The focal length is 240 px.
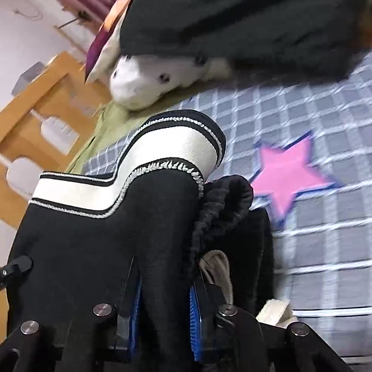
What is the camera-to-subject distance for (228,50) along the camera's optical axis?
325 millimetres

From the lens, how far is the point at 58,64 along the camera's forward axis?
0.913 meters

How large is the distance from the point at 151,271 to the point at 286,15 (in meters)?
0.359

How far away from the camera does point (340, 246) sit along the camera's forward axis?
166mm

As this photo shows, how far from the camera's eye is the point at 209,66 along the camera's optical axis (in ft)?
1.505

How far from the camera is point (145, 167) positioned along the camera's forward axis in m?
0.129

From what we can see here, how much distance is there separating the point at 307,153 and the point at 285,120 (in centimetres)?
7.1

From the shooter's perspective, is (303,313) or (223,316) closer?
(223,316)

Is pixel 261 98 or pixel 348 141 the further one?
pixel 261 98

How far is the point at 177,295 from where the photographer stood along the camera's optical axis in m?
0.094

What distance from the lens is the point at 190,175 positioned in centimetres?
12.2

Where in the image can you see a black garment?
(258, 1)

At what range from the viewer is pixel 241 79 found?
0.413 m

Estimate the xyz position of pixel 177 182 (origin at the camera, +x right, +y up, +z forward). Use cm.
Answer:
(-0.4, 0.2, 12.1)

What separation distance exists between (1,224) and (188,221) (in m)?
0.769

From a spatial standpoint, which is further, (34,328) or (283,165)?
(283,165)

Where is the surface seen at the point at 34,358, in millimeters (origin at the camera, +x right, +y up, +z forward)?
(-43, -50, 45)

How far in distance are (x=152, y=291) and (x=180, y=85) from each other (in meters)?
0.505
